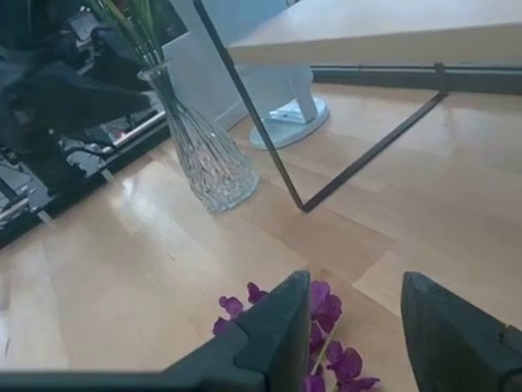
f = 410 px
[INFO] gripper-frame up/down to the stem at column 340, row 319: Down: 8.7 cm
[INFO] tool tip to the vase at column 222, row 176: 32.7 cm
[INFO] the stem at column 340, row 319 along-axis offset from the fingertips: 12.1 cm
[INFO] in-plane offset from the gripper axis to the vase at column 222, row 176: Left: 10.6 cm, down: 4.2 cm
